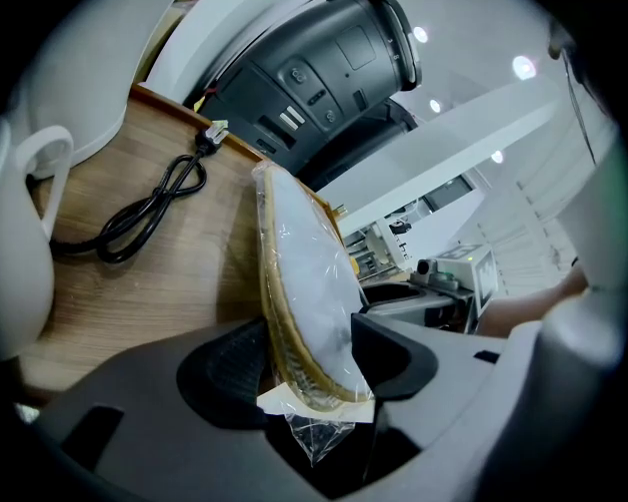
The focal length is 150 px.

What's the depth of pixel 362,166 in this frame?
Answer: 65.9 cm
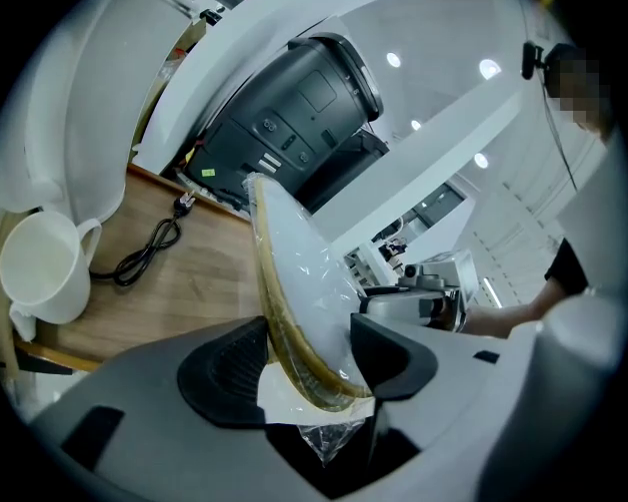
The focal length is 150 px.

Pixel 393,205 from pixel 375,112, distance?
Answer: 49.0 cm
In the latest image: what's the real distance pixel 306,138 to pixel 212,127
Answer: 42.0 cm
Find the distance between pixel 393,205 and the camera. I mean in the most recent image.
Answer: 63.6 cm
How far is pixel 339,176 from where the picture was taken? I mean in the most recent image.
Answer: 97.5 cm
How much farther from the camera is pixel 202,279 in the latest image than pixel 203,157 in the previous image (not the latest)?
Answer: 5.7 cm
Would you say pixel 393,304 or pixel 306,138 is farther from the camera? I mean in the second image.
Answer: Pixel 306,138
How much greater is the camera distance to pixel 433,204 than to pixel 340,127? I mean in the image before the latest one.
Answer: 363.6 cm
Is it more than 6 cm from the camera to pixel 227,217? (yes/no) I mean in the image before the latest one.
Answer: Yes
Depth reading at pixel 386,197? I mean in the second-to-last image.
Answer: 60.5 cm
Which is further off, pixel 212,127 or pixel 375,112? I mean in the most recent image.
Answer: Pixel 375,112
